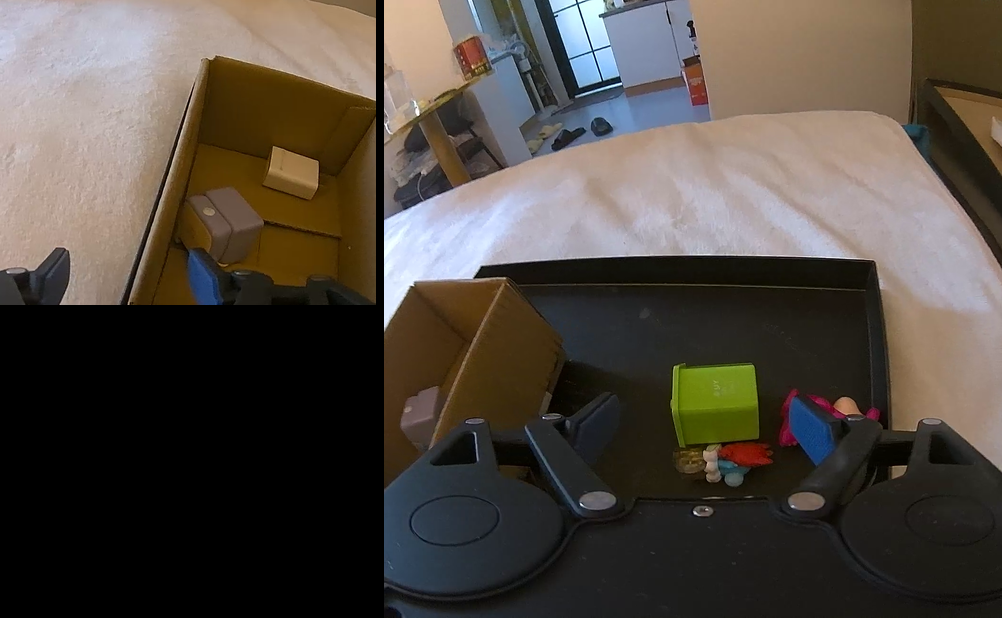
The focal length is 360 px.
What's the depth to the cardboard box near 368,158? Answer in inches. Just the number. 9.9
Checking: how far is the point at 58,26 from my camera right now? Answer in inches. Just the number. 18.8
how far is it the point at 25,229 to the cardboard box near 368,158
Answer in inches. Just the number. 10.7
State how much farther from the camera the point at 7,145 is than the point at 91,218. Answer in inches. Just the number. 1.7
